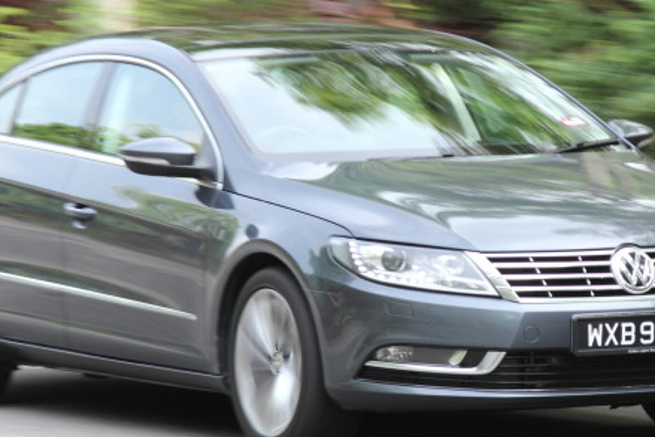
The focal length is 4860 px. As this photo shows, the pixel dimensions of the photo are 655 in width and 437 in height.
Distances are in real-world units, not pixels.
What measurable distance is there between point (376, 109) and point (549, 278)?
246cm

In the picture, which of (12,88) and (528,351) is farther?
(12,88)

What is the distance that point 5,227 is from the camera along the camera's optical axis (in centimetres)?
2025

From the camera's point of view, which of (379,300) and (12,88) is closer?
(379,300)

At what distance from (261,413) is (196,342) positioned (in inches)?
22.0

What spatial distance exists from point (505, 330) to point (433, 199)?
2.75ft

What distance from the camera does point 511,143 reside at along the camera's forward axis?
1922cm

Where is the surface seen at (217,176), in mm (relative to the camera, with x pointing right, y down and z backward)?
(-415, -157, -18285)

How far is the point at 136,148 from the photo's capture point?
18231 mm

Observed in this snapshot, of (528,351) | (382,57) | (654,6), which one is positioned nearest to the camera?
(528,351)

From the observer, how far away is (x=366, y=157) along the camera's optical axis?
18.4 m

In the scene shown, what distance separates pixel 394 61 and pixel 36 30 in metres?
19.0

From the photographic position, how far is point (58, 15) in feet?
128

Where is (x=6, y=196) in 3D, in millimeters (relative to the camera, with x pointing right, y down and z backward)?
(-1335, -93, -20263)

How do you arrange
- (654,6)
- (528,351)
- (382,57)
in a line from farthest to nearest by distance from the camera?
(654,6), (382,57), (528,351)

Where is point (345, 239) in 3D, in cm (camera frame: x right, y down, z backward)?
(6, 7, -1710)

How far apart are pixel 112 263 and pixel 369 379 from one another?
90.2 inches

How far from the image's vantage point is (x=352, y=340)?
1692 cm

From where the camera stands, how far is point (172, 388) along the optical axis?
22084mm

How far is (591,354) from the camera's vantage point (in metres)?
16.8

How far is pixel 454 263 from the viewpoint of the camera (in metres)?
16.8

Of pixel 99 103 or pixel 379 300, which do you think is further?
pixel 99 103

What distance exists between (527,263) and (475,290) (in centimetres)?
21
